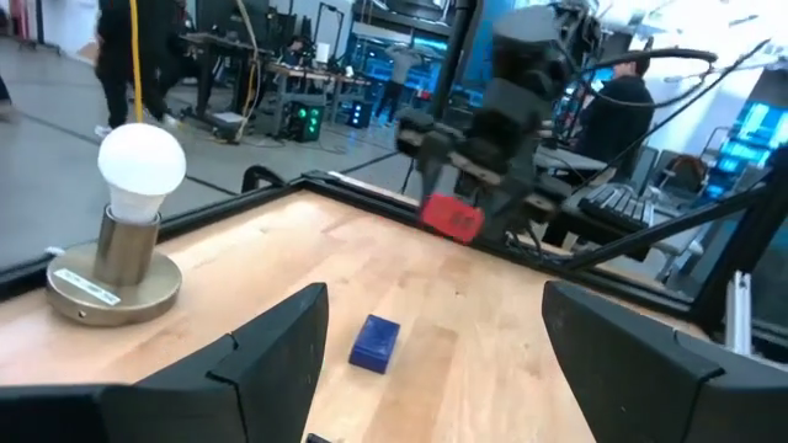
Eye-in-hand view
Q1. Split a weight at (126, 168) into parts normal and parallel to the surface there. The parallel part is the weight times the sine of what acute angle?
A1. approximately 79 degrees

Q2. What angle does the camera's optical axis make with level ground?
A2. approximately 20 degrees

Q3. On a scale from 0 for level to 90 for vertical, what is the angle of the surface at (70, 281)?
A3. approximately 11 degrees

